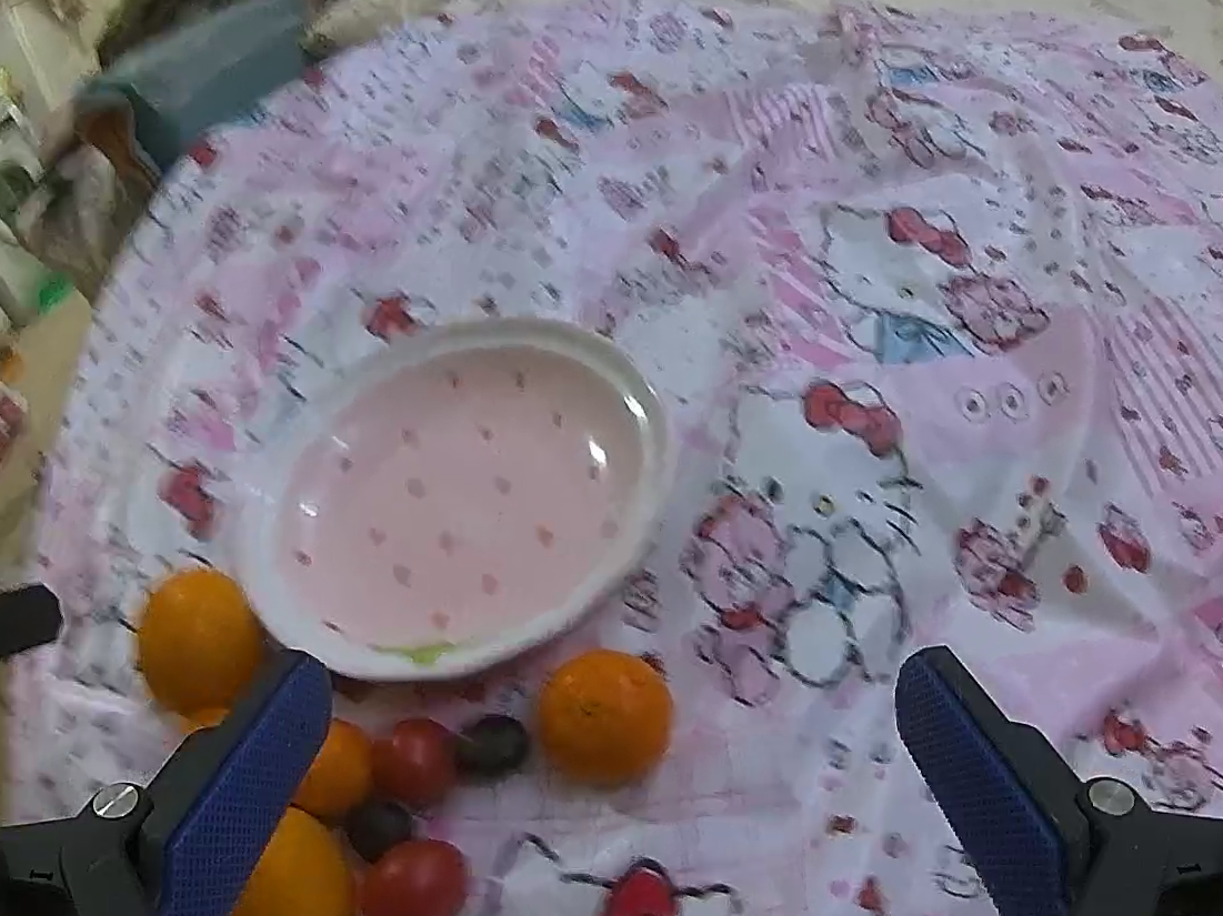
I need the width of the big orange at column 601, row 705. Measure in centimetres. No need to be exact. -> around 4 centimetres
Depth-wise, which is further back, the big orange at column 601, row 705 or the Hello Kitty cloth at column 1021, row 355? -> the Hello Kitty cloth
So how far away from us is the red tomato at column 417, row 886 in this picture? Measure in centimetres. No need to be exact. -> around 18 centimetres
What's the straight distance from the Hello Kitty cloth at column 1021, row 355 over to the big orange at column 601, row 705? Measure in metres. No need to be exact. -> around 0.25 metres
